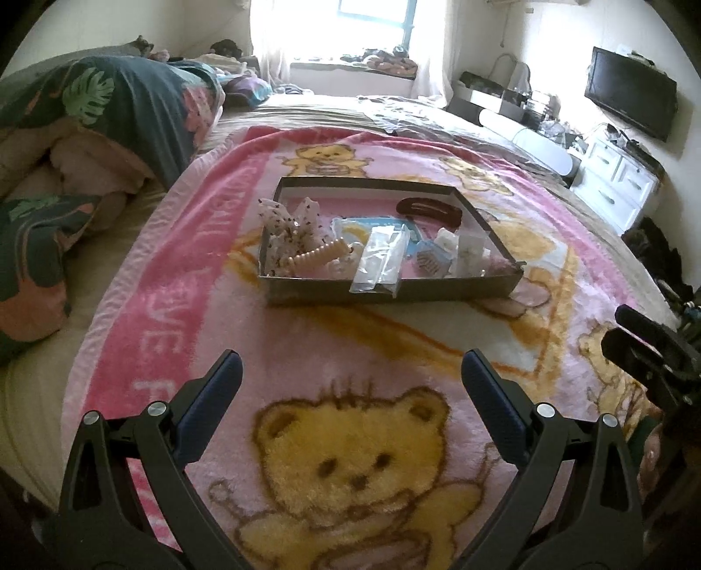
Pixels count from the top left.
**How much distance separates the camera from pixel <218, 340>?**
0.223 m.

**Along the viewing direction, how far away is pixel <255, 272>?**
0.293 m.

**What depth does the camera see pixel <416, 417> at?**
0.188 m.

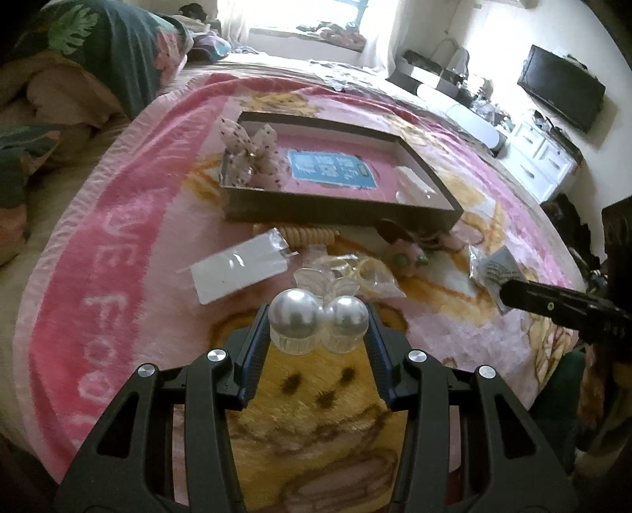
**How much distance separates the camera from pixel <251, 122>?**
0.351 m.

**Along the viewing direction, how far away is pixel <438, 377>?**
0.064 m.

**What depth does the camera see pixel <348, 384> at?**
0.148 m.

